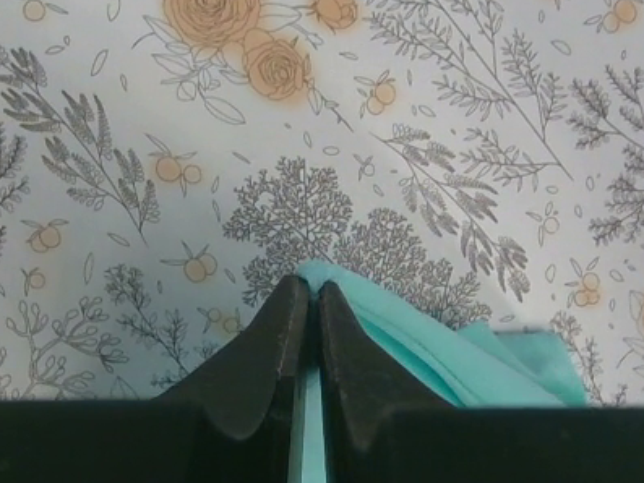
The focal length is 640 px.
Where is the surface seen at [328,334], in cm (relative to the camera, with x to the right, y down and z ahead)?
(0.1, 1.5, 10.6)

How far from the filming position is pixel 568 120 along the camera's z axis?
1.029 ft

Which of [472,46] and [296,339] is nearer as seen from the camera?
[296,339]

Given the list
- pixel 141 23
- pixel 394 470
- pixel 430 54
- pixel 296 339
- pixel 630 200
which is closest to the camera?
pixel 394 470

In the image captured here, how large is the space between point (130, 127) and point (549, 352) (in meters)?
0.229

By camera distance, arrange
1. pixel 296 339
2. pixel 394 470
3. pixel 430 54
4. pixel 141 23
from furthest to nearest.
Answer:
pixel 430 54 > pixel 141 23 > pixel 296 339 > pixel 394 470

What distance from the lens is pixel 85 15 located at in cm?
27.4

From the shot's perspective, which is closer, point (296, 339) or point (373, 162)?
point (296, 339)

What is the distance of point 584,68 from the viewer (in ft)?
1.025

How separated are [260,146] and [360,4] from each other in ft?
0.267

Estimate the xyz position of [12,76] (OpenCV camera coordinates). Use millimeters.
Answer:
(-135, -72, 272)

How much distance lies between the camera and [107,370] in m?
0.290

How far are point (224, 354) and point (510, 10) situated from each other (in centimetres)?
26.5

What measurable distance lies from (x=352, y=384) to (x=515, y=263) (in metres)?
0.249

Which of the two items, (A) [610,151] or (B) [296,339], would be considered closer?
(B) [296,339]

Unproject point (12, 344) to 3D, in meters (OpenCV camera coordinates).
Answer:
(-0.138, 0.046, 0.283)

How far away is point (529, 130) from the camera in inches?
12.24

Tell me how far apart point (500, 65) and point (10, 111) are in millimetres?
227

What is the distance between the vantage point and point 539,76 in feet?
1.014

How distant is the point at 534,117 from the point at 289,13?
0.423 ft

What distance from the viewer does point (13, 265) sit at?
0.280m

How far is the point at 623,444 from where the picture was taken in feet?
0.108

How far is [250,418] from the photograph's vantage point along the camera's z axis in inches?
2.81
